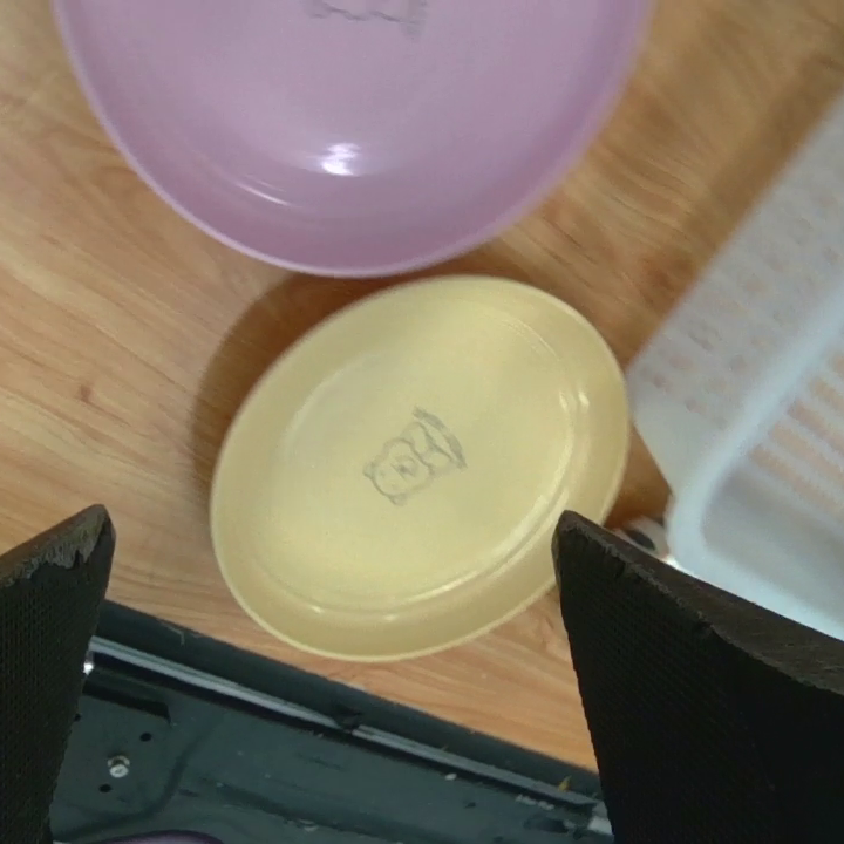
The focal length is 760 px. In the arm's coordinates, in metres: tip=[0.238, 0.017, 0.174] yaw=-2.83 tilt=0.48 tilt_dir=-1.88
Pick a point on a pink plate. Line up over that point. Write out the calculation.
Pink plate: at (353, 130)
Spot straight below the gripper: (207, 276)
Error right in the picture ≈ 0.056 m
Error up in the picture ≈ 0.052 m
Picture right, in the arm's axes = (cos(yaw), sin(yaw)) = (cos(-2.83), sin(-2.83)) = (-0.952, -0.307)
Picture up, in the arm's axes = (-sin(yaw), cos(yaw)) = (0.307, -0.952)
Move = error right × picture right + error up × picture up = 0.056 × (-0.952, -0.307) + 0.052 × (0.307, -0.952) = (-0.037, -0.067) m
Target = tip + move = (0.238, 0.017) + (-0.037, -0.067) = (0.201, -0.050) m
Length of the move = √((-0.037)² + (-0.067)²) = 0.077 m
Already lined up (within 0.02 m)? 0.077 ≥ 0.02, so no
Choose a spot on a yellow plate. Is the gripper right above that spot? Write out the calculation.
Yellow plate: at (426, 431)
Spot straight below the gripper: (207, 276)
Error right in the picture ≈ 0.095 m
Error up in the picture ≈ -0.081 m
Picture right, in the arm's axes = (cos(yaw), sin(yaw)) = (cos(-2.83), sin(-2.83)) = (-0.952, -0.307)
Picture up, in the arm's axes = (-sin(yaw), cos(yaw)) = (0.307, -0.952)
Move = error right × picture right + error up × picture up = 0.095 × (-0.952, -0.307) + (-0.081) × (0.307, -0.952) = (-0.115, 0.048) m
Target = tip + move = (0.238, 0.017) + (-0.115, 0.048) = (0.123, 0.065) m
Length of the move = √((-0.115)² + 0.048²) = 0.125 m
Lined up (within 0.02 m)? 0.125 ≥ 0.02, so no
